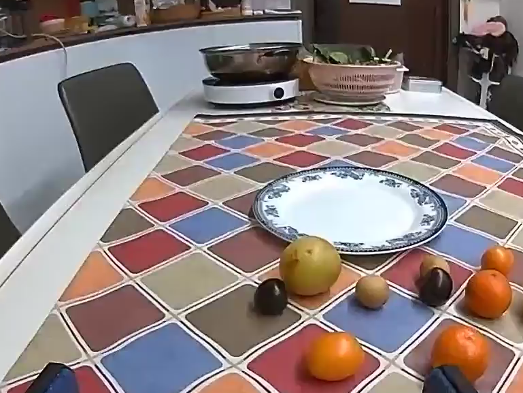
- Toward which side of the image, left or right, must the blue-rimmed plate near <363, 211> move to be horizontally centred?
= left
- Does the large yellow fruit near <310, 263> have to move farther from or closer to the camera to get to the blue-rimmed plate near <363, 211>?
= farther
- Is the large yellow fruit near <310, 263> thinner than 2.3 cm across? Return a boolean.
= false
